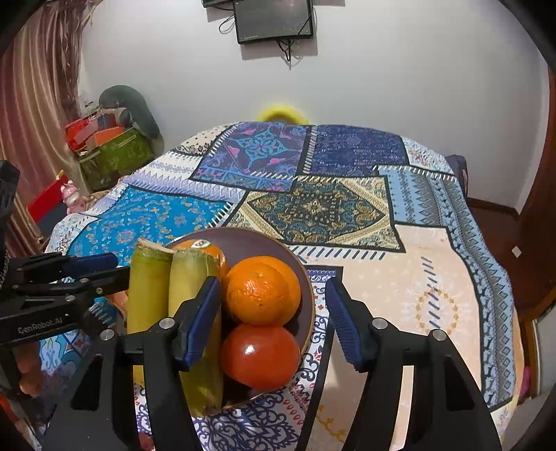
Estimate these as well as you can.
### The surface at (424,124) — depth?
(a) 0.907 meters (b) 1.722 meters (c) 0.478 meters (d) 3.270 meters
a

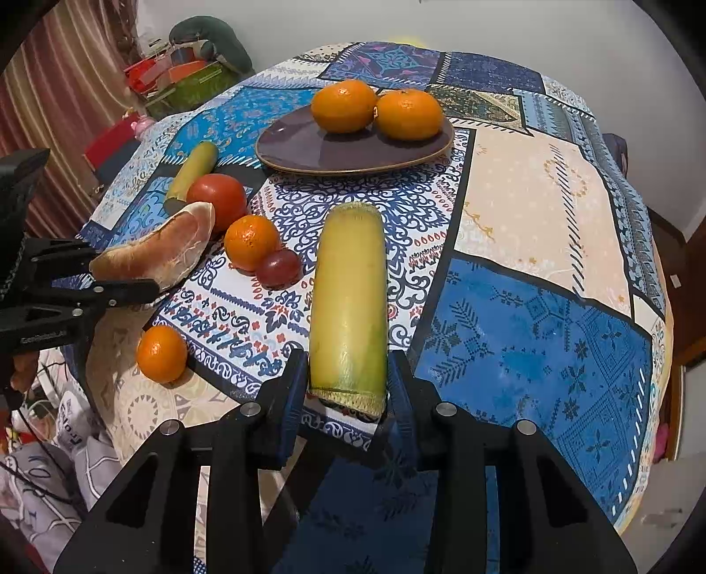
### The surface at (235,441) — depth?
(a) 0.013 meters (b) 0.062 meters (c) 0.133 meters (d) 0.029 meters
b

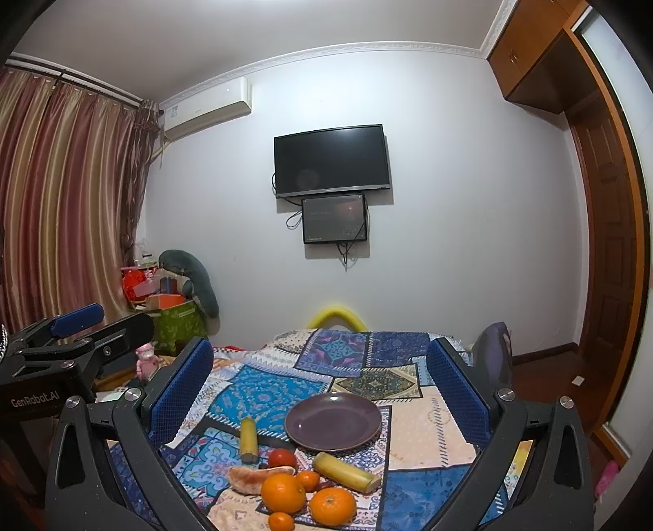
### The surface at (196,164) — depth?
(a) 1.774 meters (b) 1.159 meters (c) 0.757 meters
a

